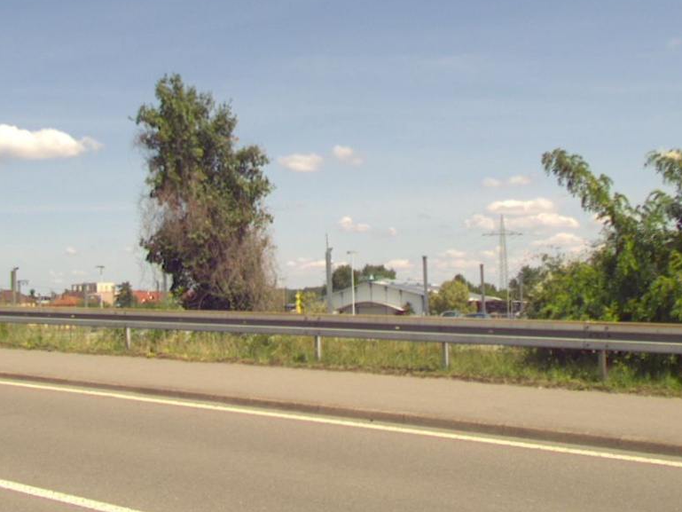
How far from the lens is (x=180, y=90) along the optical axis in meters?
17.5

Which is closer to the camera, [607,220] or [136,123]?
[607,220]

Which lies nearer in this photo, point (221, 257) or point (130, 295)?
point (130, 295)

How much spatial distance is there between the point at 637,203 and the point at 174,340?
7.83 metres

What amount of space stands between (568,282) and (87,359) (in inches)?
295

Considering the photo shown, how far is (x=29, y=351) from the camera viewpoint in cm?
1553

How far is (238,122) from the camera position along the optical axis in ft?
58.5

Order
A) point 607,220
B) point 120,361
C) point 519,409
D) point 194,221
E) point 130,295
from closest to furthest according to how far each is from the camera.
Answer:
1. point 519,409
2. point 607,220
3. point 120,361
4. point 130,295
5. point 194,221

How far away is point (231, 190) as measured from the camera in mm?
17651

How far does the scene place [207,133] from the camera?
1760 centimetres

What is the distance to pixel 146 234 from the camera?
1768 centimetres

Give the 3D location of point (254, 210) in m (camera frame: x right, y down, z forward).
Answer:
(-1.79, -0.89, 17.89)

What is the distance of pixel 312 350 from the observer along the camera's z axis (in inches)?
520

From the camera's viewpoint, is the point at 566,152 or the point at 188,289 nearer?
the point at 566,152

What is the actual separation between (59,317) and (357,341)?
590 cm

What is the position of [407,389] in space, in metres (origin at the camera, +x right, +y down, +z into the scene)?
(0.73, 1.48, 10.10)

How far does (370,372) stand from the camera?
11663 mm

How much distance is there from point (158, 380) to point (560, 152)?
574 cm

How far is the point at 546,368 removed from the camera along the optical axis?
11.3 m

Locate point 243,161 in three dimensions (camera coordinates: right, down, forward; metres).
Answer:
(-2.00, -1.85, 17.72)

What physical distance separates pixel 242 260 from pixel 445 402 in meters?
8.83

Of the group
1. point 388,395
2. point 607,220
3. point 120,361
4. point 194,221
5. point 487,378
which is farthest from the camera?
point 194,221

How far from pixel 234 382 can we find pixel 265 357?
79.5 inches
